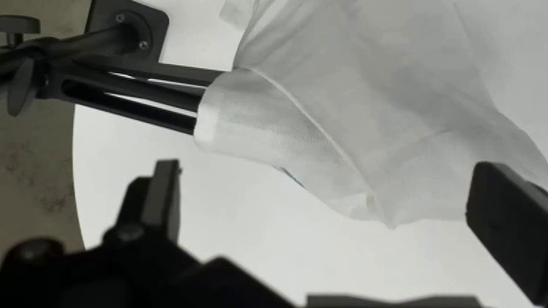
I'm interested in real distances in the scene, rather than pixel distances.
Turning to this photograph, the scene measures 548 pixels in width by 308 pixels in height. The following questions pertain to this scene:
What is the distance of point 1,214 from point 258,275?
4.206 ft

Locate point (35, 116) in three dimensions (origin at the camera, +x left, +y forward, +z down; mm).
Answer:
(687, 1465, -106)

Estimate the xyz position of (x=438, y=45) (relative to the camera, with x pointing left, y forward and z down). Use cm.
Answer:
(-13.8, 46.0, -9.2)

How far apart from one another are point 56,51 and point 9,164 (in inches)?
52.60

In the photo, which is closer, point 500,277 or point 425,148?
point 425,148

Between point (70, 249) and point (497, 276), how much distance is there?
4.383ft

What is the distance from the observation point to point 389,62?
0.331m

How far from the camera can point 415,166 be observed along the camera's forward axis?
29.1cm

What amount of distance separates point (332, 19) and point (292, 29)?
0.027m

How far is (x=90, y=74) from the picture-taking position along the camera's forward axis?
0.314 meters

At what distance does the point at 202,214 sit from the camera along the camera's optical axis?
0.612m

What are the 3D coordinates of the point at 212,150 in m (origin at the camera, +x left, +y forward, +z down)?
(0.037, 0.319, -0.002)

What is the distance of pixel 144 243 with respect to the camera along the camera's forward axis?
4.41 inches

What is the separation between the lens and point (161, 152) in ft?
1.961

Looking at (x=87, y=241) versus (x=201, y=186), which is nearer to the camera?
(x=201, y=186)

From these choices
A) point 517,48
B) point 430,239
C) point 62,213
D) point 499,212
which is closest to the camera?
point 499,212

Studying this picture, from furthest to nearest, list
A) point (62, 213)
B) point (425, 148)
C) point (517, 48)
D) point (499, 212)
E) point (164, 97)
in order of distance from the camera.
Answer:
point (62, 213) → point (517, 48) → point (164, 97) → point (425, 148) → point (499, 212)

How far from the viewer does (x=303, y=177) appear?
310 millimetres

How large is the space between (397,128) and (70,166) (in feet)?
4.550

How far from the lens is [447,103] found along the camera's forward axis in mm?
316

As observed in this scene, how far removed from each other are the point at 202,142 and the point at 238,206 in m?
0.293

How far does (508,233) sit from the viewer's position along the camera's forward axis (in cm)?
14.9

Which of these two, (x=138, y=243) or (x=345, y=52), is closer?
(x=138, y=243)
